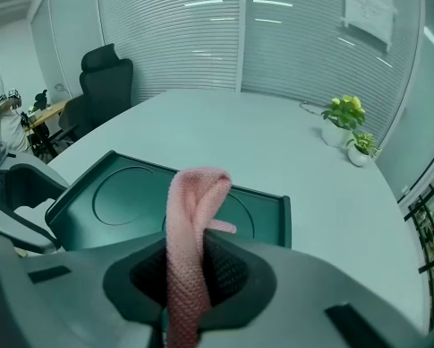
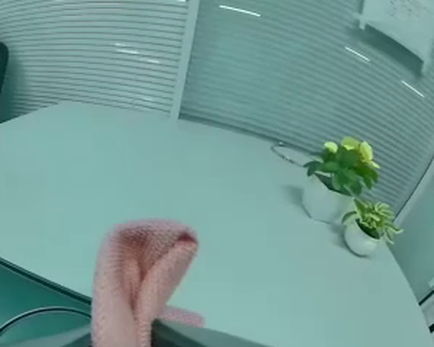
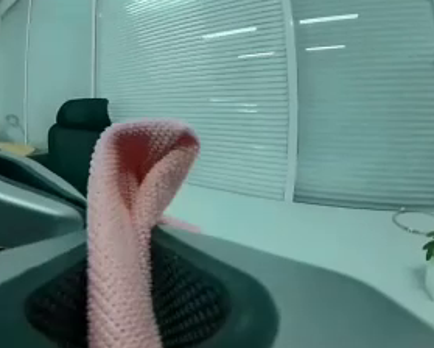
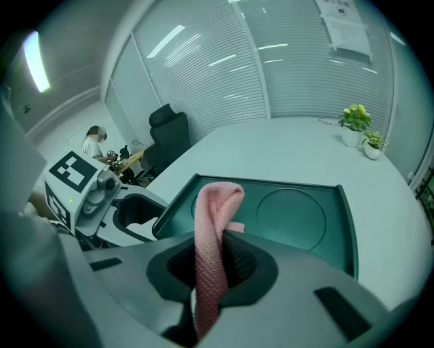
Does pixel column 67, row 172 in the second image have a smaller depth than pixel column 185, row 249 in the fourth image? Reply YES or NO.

NO

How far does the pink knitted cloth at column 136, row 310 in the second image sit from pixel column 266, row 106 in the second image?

approx. 787 mm

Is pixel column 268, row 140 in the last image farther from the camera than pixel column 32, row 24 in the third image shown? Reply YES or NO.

NO

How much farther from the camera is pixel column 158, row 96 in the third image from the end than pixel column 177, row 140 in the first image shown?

438 mm

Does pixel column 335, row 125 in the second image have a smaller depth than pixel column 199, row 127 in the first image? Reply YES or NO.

NO

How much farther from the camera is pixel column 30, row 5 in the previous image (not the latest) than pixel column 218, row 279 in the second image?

1039 mm

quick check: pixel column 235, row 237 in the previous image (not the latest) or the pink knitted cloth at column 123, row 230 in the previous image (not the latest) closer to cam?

the pink knitted cloth at column 123, row 230 in the previous image (not the latest)

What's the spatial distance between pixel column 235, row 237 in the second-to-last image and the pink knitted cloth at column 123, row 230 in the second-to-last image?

approx. 575 mm

